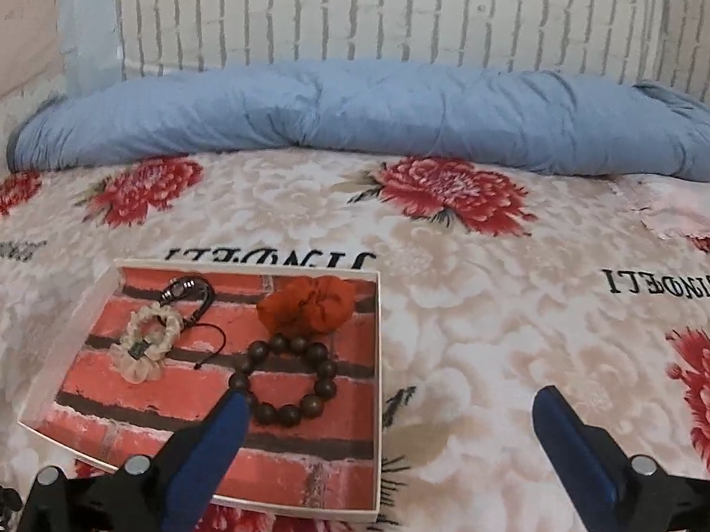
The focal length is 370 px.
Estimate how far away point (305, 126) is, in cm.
64.6
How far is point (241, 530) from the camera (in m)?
0.204
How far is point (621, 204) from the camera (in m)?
0.621
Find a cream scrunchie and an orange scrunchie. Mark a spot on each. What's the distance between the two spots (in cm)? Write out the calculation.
Cream scrunchie: pixel (149, 343), depth ≈ 28.8 cm
Orange scrunchie: pixel (308, 305), depth ≈ 30.6 cm
Difference across the image ≈ 16.3 cm
Depth difference = 30.6 - 28.8 = 1.8 cm
Total distance = sqrt(difference across the image^2 + depth difference^2) = sqrt(16.3^2 + 1.8^2) = 16.4 cm
